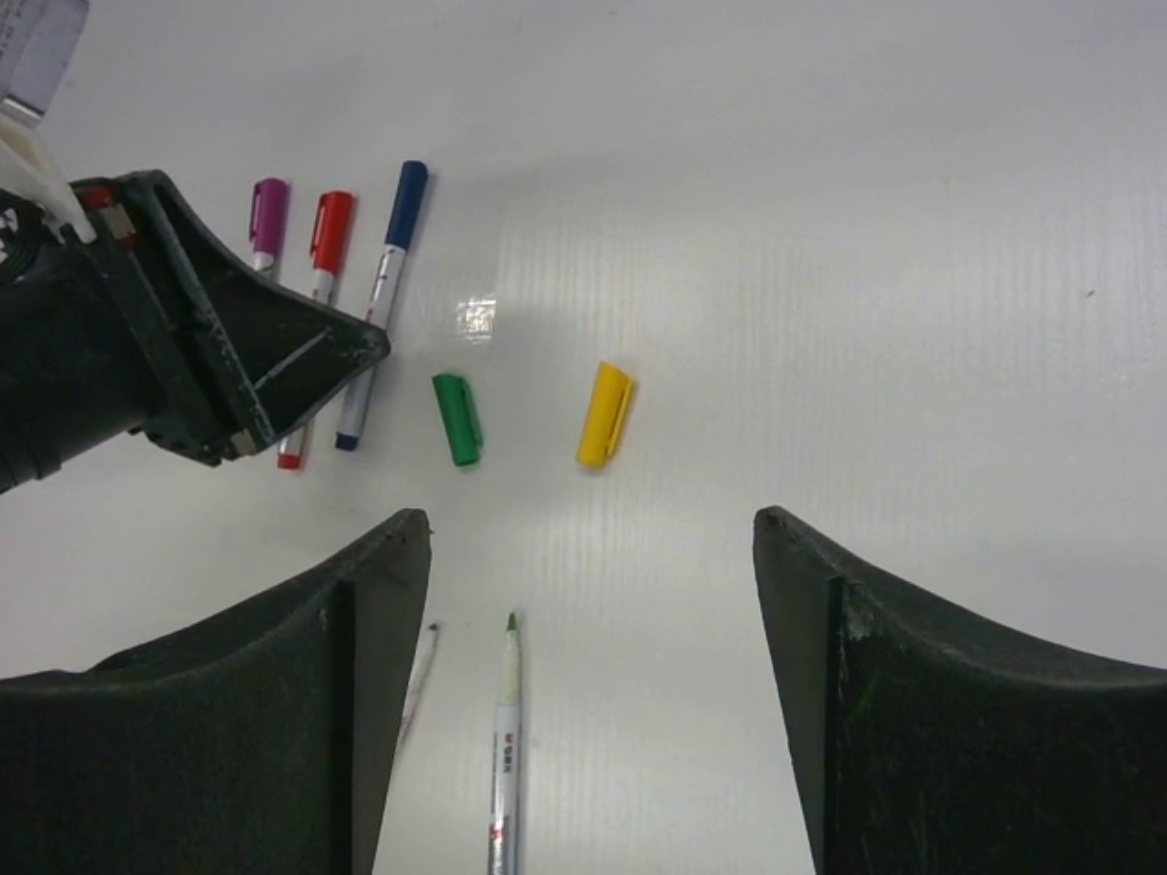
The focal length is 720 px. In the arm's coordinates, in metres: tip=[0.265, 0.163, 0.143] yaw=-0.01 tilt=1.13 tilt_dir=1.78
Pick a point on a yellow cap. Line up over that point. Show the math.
Yellow cap: pixel (613, 383)
Spot straight below the gripper: (738, 547)
Error right in the picture ≈ -0.044 m
Error up in the picture ≈ 0.066 m
Picture right, in the arm's axes = (cos(yaw), sin(yaw)) = (cos(-0.01), sin(-0.01)) = (1.000, -0.010)
Picture up, in the arm's axes = (-sin(yaw), cos(yaw)) = (0.010, 1.000)
Move = error right × picture right + error up × picture up = -0.044 × (1.000, -0.010) + 0.066 × (0.010, 1.000) = (-0.043, 0.066) m
New position = tip + move = (0.265, 0.163) + (-0.043, 0.066) = (0.222, 0.229) m
Distance to move = √((-0.043)² + 0.066²) = 0.079 m
Lined up before moving (within 0.02 m)? 0.079 ≥ 0.02, so no
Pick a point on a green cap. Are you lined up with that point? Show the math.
Green cap: pixel (456, 401)
Spot straight below the gripper: (738, 547)
Error right in the picture ≈ -0.117 m
Error up in the picture ≈ 0.066 m
Picture right, in the arm's axes = (cos(yaw), sin(yaw)) = (cos(-0.01), sin(-0.01)) = (1.000, -0.010)
Picture up, in the arm's axes = (-sin(yaw), cos(yaw)) = (0.010, 1.000)
Move = error right × picture right + error up × picture up = -0.117 × (1.000, -0.010) + 0.066 × (0.010, 1.000) = (-0.116, 0.067) m
New position = tip + move = (0.265, 0.163) + (-0.116, 0.067) = (0.149, 0.230) m
Distance to move = √((-0.116)² + 0.067²) = 0.134 m
Lined up (within 0.02 m)? 0.134 ≥ 0.02, so no
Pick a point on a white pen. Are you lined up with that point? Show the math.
White pen: pixel (507, 711)
Spot straight below the gripper: (738, 547)
Error right in the picture ≈ -0.094 m
Error up in the picture ≈ -0.063 m
Picture right, in the arm's axes = (cos(yaw), sin(yaw)) = (cos(-0.01), sin(-0.01)) = (1.000, -0.010)
Picture up, in the arm's axes = (-sin(yaw), cos(yaw)) = (0.010, 1.000)
Move = error right × picture right + error up × picture up = -0.094 × (1.000, -0.010) + (-0.063) × (0.010, 1.000) = (-0.095, -0.062) m
New position = tip + move = (0.265, 0.163) + (-0.095, -0.062) = (0.170, 0.101) m
Distance to move = √((-0.095)² + (-0.062)²) = 0.113 m
Lined up (within 0.02 m)? 0.113 ≥ 0.02, so no
